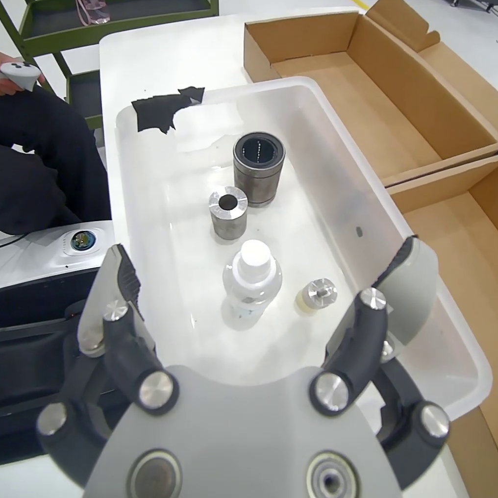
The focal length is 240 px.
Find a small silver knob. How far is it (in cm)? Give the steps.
Pixel: (321, 294)
Edge pixels: (314, 280), (323, 308)
Size in the image = sqrt((323 - 314)^2 + (308 - 280)^2) = 29 px
Actual size: about 2.4 cm
Depth = focal length * actual size / size in the image = 240 * 2.4 / 29 = 19.9 cm
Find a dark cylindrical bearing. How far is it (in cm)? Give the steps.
Pixel: (259, 170)
Edge pixels: (233, 162), (280, 174)
Size in the image = sqrt((280 - 233)^2 + (174 - 162)^2) = 49 px
Actual size: about 4.7 cm
Depth = focal length * actual size / size in the image = 240 * 4.7 / 49 = 23.0 cm
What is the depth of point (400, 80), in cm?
34.6
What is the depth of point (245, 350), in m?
0.216
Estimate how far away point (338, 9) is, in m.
0.507
